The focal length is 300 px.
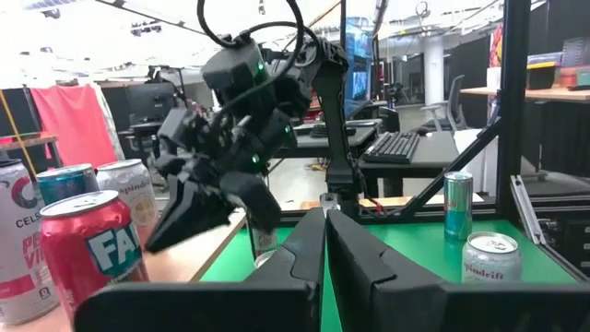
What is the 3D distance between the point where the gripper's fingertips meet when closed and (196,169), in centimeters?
22.7

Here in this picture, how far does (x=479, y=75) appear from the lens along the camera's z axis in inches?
134.11

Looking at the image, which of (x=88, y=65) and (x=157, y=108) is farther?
(x=88, y=65)

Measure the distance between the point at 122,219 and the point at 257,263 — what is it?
20.9 centimetres

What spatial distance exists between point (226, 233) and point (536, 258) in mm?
550

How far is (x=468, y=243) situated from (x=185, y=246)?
38.2 cm

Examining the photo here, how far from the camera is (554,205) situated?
2.238 ft

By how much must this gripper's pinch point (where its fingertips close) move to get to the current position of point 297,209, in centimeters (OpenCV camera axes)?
(-1.1, 9.7, 73.9)

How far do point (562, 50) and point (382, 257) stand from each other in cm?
325.5

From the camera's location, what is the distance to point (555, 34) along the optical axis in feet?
8.17

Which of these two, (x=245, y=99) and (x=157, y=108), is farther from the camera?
(x=157, y=108)

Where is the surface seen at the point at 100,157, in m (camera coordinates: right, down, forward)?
(-3.165, -0.186, 4.767)

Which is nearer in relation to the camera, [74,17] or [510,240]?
[510,240]

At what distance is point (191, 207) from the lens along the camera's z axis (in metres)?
0.29

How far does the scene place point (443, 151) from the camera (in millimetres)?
1087

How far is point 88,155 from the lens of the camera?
4.58 meters

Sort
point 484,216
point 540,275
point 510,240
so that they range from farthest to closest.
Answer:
point 484,216 > point 540,275 > point 510,240

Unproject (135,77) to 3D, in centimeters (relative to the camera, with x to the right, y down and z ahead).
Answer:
(-268.3, -152.2, 492.0)

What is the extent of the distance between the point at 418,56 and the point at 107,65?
16.151 feet

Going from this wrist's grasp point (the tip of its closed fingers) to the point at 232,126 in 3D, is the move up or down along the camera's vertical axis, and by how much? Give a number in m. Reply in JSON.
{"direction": "up", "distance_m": 0.066}

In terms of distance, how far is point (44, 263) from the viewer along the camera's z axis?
30.1 cm

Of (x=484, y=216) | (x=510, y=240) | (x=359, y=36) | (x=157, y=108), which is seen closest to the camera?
(x=510, y=240)

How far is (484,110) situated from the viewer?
10.609ft

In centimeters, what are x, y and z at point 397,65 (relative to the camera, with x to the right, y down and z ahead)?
(156.9, -162.6, 466.4)

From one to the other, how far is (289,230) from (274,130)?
0.45 metres

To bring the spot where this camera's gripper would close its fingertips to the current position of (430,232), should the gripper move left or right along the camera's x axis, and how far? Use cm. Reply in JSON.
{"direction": "right", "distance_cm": 28.8}

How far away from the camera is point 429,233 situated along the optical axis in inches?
26.05
